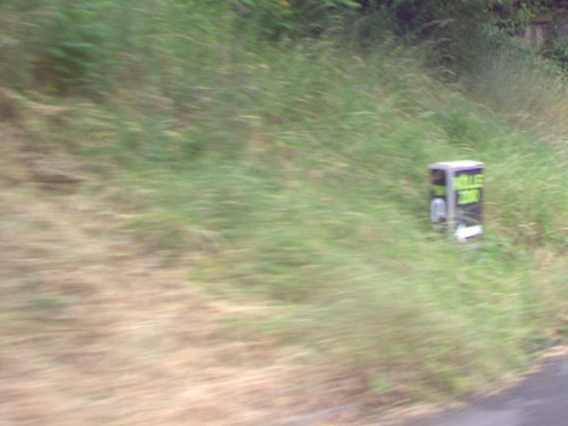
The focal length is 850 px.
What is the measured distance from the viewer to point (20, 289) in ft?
16.2

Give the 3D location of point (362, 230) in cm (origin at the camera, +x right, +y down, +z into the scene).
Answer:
(62, 13, 657)

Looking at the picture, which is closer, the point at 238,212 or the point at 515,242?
the point at 238,212

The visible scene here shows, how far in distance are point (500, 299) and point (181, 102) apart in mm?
3620

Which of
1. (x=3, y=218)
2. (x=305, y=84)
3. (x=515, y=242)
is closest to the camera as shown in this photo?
(x=3, y=218)

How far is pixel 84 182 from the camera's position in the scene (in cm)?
654

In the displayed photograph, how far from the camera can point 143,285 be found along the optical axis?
207 inches

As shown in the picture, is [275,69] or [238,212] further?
[275,69]

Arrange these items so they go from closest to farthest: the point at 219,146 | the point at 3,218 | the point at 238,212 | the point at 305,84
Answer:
the point at 3,218
the point at 238,212
the point at 219,146
the point at 305,84

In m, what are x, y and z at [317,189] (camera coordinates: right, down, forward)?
(0.29, -0.20, 7.31)

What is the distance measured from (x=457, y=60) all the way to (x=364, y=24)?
5.85 feet

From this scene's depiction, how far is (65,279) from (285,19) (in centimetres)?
673

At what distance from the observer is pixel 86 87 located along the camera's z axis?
8049mm

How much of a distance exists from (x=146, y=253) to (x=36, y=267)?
76 centimetres

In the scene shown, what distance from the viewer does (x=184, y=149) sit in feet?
24.3

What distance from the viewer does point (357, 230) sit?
21.6ft

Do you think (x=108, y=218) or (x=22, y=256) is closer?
(x=22, y=256)

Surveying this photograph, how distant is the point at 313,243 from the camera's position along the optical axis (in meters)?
5.95

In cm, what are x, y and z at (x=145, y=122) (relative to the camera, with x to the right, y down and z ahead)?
(-119, -76, 745)

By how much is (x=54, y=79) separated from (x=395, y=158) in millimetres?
3498

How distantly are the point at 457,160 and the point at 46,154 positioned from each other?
3.98 meters

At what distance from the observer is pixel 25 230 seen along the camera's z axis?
5.64 m

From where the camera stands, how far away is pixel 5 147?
6.82 m
